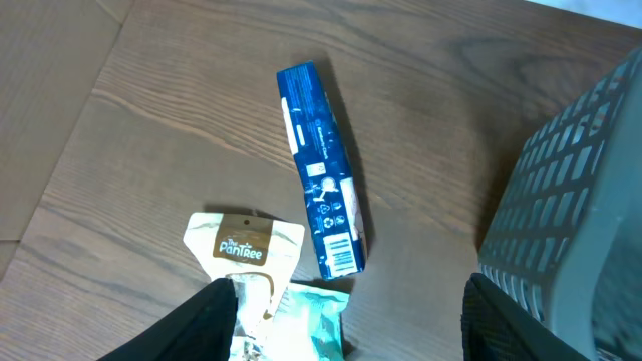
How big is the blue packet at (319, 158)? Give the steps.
Real size: about 26.3 cm
Edge pixels: (297, 65), (348, 274)
Size in the image = sqrt((348 - 297)^2 + (274 - 65)^2) = 215 px
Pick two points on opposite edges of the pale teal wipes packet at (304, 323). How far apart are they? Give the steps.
Real size: about 9.3 cm
Edge pixels: (273, 320), (340, 327)
Size in the image = sqrt((340 - 273)^2 + (327 - 320)^2) = 67 px
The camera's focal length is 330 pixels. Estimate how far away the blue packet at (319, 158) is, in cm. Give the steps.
Distance = focal length * real size / size in the image = 330 * 26.3 / 215 = 40.4 cm
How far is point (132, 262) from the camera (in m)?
0.479
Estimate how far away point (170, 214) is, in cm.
48.3
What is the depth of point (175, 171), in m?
0.492
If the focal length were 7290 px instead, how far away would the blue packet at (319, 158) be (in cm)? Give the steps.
Distance = focal length * real size / size in the image = 7290 * 26.3 / 215 = 891.8 cm
